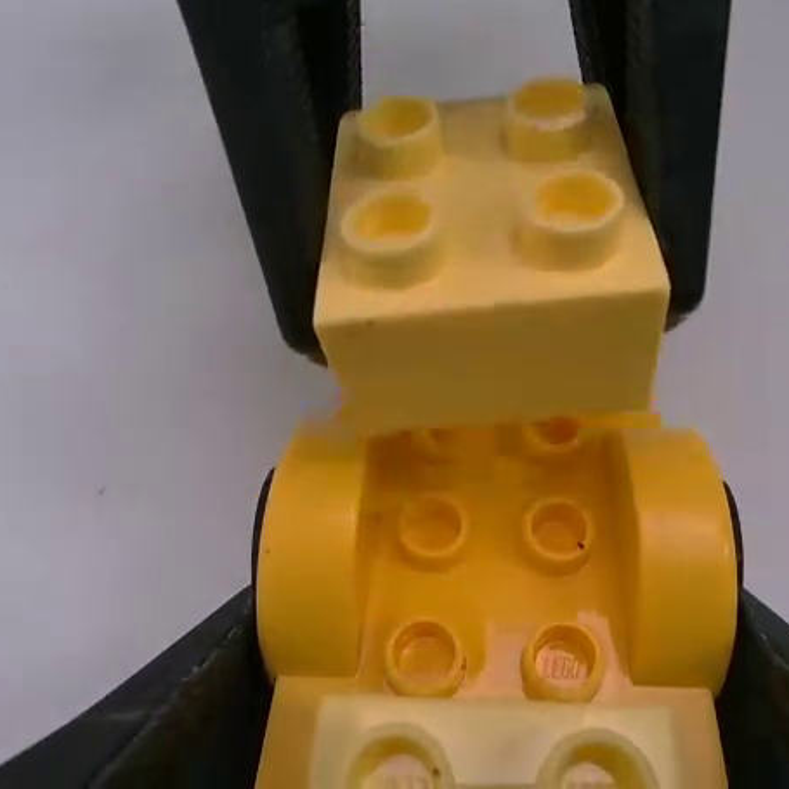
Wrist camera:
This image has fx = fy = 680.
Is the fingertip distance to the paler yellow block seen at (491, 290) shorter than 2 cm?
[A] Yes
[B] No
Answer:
[B]
